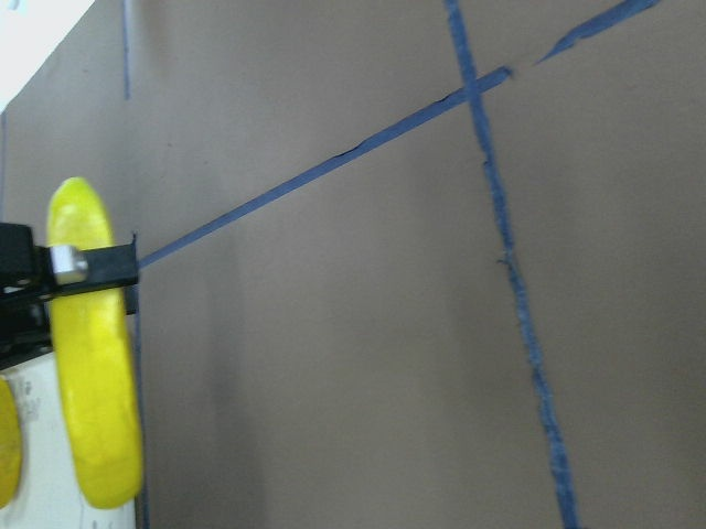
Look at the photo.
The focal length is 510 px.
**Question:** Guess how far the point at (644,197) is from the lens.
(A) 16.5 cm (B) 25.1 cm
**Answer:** B

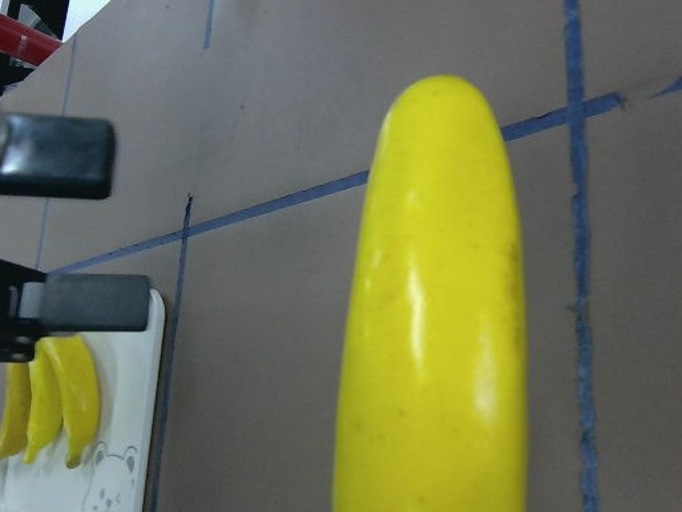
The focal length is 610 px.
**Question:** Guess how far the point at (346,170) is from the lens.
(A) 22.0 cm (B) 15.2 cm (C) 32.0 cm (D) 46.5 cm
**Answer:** D

